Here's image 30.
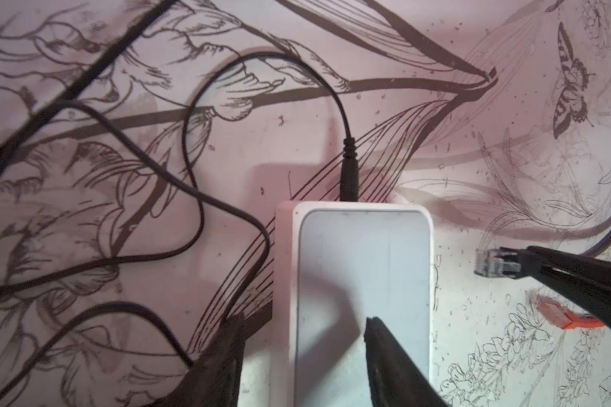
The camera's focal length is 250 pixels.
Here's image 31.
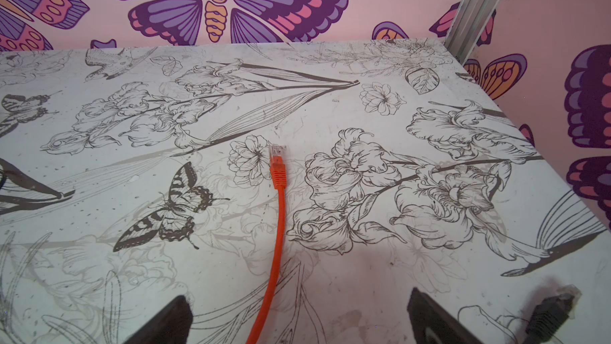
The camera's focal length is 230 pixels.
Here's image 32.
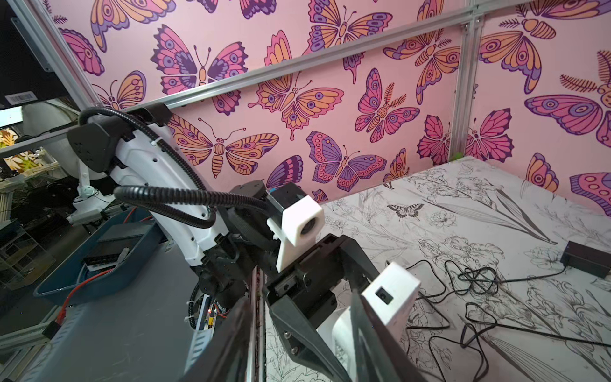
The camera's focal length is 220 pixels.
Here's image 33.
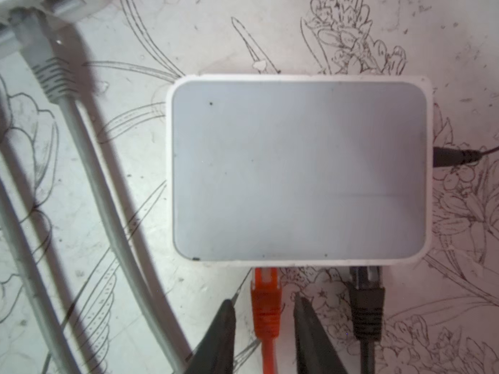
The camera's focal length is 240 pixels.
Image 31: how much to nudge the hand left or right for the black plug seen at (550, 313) Right by 15.8 cm
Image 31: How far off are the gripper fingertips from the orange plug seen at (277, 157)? 14.3 cm
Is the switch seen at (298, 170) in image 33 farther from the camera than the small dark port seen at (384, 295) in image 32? No
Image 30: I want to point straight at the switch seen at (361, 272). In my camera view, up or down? Up
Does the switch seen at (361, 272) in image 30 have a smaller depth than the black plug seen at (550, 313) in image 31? Yes
